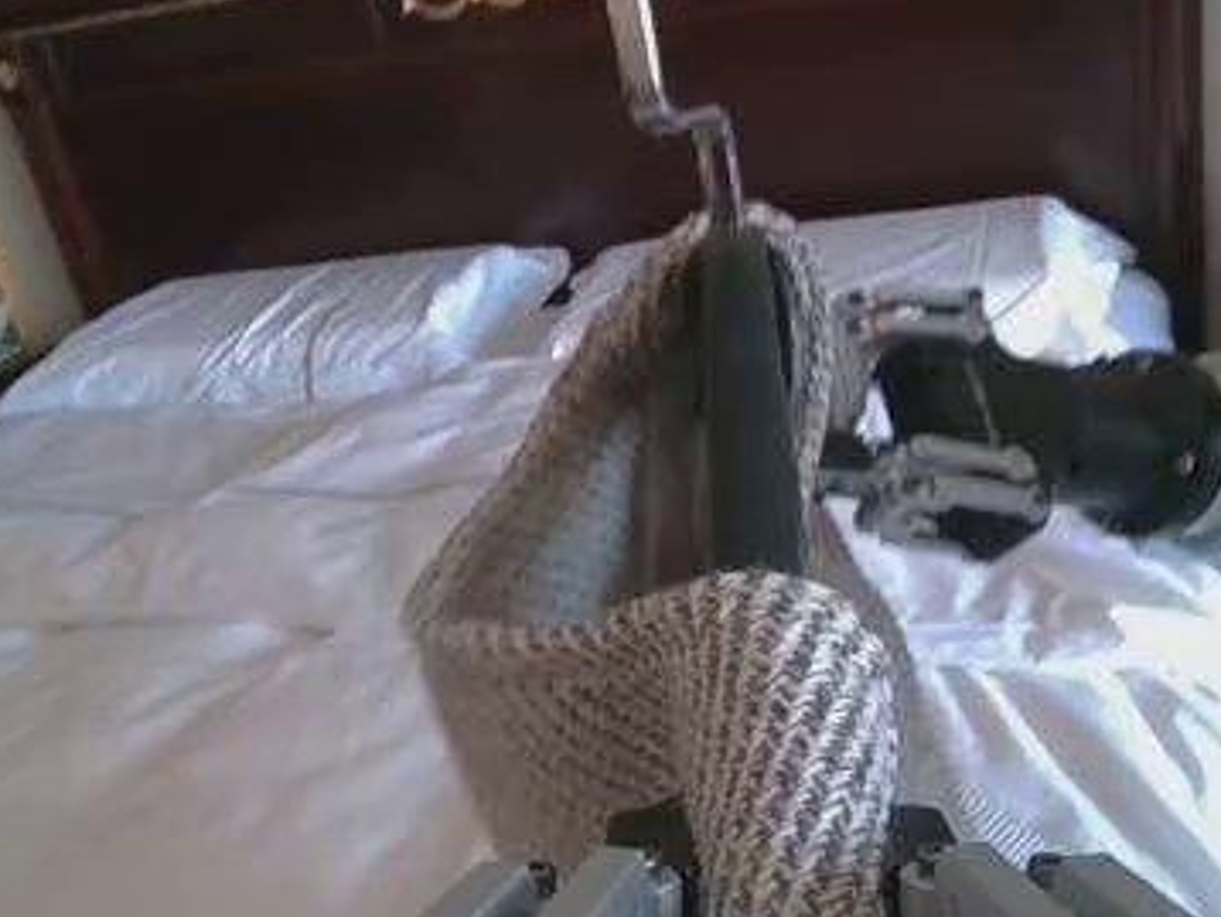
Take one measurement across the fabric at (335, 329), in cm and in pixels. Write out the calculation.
Real size ≈ 78.8 cm
Edges: (34, 366), (541, 304)
Size in the image = √((541 - 34)² + (366 - 304)²) = 511 px
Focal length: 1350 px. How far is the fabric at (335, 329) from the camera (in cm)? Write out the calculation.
Distance from the camera = focal length × real size / size in the image = 1350 × 78.8 / 511 = 208.2 cm
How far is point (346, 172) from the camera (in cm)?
217.6
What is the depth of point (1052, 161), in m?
1.891
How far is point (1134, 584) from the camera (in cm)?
100.7
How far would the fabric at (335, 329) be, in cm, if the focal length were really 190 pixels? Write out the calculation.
Distance from the camera = focal length × real size / size in the image = 190 × 78.8 / 511 = 29.3 cm
